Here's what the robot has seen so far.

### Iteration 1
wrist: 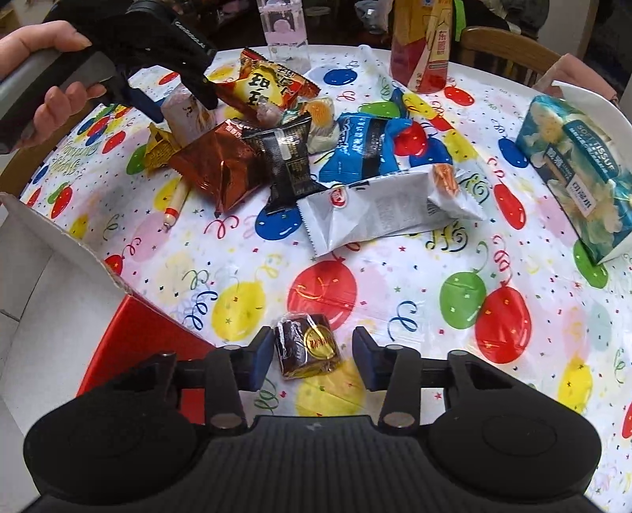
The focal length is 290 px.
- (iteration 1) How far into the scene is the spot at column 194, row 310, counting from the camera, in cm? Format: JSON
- {"result_cm": 20.1}

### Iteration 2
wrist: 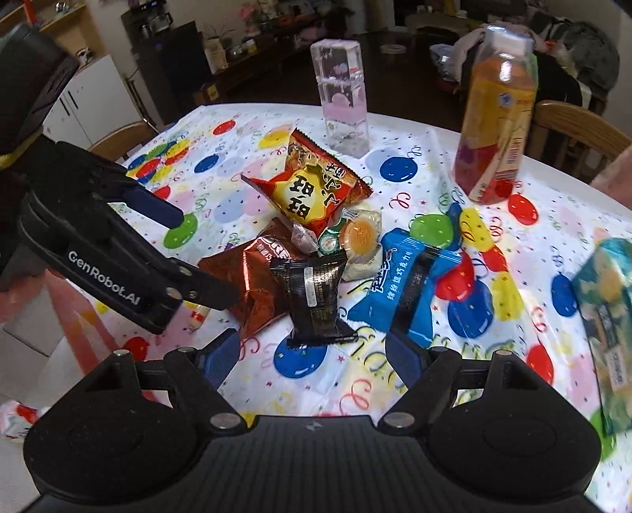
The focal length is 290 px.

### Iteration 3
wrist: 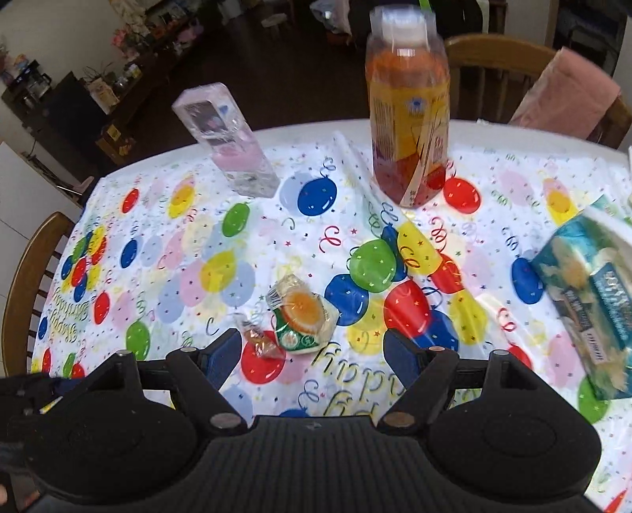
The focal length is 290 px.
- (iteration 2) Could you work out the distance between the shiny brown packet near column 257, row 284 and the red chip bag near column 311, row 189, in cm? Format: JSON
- {"result_cm": 9.5}
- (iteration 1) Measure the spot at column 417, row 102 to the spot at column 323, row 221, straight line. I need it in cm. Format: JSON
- {"result_cm": 20.0}

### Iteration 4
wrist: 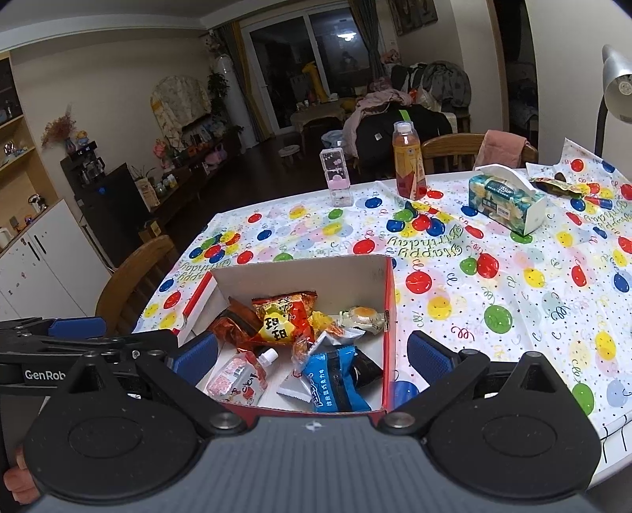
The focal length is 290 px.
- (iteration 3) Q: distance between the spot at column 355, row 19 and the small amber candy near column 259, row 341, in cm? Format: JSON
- {"result_cm": 158.1}
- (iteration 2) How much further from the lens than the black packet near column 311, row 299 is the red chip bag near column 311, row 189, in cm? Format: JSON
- {"result_cm": 4.7}
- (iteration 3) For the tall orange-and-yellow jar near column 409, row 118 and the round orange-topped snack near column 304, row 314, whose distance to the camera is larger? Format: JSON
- {"result": "round orange-topped snack"}
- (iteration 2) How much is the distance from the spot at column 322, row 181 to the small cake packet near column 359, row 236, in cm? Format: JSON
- {"result_cm": 6.2}
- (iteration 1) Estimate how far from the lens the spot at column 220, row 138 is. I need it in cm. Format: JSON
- {"result_cm": 21.8}
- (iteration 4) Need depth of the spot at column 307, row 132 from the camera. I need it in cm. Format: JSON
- {"result_cm": 346.3}
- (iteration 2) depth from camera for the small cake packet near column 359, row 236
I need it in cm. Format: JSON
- {"result_cm": 24.5}
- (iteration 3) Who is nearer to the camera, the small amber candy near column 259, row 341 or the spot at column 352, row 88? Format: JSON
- {"result": "small amber candy near column 259, row 341"}
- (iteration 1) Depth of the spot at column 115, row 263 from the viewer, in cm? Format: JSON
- {"result_cm": 22.9}
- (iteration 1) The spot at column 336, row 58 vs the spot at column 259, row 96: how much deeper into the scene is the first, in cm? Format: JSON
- {"result_cm": 11.9}
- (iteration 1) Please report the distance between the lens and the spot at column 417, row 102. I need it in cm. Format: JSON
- {"result_cm": 27.3}
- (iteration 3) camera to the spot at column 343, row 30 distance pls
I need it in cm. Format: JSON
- {"result_cm": 123.0}
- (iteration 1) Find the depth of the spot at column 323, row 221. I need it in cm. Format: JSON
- {"result_cm": 19.2}
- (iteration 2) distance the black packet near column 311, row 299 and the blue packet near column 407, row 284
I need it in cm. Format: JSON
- {"result_cm": 7.1}
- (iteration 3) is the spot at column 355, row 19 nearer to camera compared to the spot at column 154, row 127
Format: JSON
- {"result": true}
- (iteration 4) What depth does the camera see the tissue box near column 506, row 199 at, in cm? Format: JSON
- {"result_cm": 47.1}
